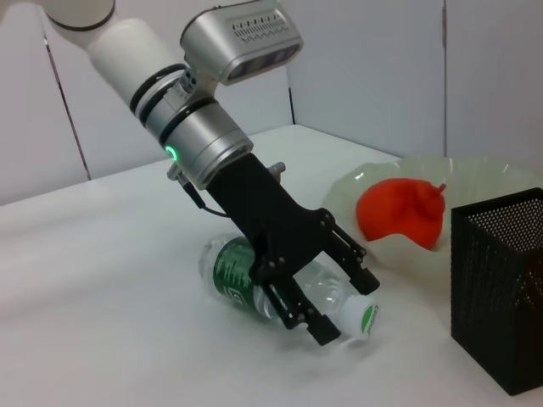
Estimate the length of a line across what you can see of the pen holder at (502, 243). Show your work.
Actual size ≈ 12.7 cm
Edges: (497, 198), (497, 381)
Size in pixels = 381 - 198 = 183 px
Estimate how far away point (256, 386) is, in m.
0.390
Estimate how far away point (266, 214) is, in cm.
36.9
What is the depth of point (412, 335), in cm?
41.9
